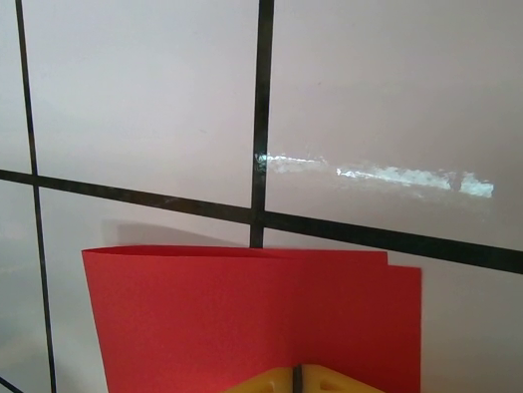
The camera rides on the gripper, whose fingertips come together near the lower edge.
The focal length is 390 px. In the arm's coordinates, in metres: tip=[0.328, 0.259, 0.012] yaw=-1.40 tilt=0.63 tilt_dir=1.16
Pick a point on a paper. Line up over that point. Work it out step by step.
Paper: at (240, 309)
Where the gripper would land: (303, 384)
Gap right in the image ≈ -0.015 m
Gap up in the image ≈ 0.018 m
Image right, in the arm's axes = (cos(yaw), sin(yaw)) = (cos(-1.40), sin(-1.40)) = (0.170, -0.985)
Image up, in the arm's axes = (-sin(yaw), cos(yaw)) = (0.985, 0.170)
Move = gap right × image right + gap up × image up = -0.015 × (0.170, -0.985) + 0.018 × (0.985, 0.170) = (0.015, 0.018) m
New position = tip + move = (0.328, 0.259) + (0.015, 0.018) = (0.343, 0.277) m
Length of the move = √(0.015² + 0.018²) = 0.023 m
Lined up before the move (within 0.02 m)? 0.023 ≥ 0.02, so no
